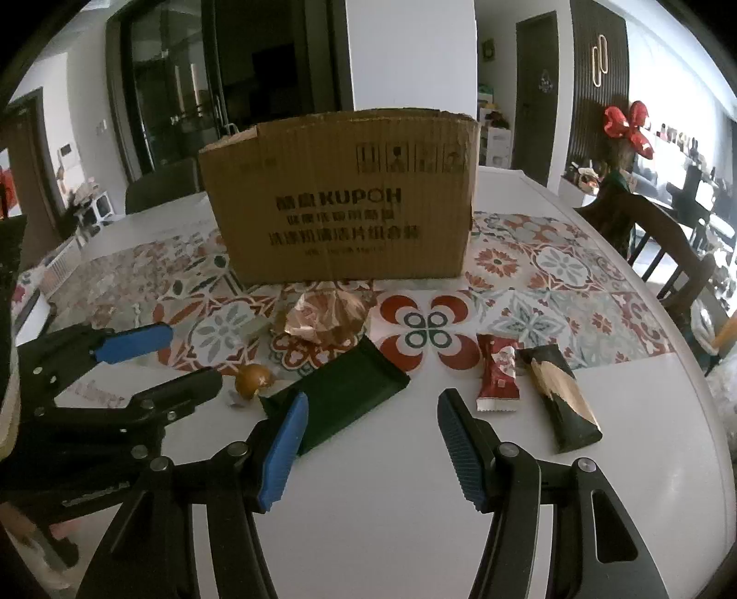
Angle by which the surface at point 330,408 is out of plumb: 89°
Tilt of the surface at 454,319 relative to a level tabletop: 0°
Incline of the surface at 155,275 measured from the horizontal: 0°
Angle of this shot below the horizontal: 41°
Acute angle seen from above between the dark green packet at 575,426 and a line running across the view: 79°
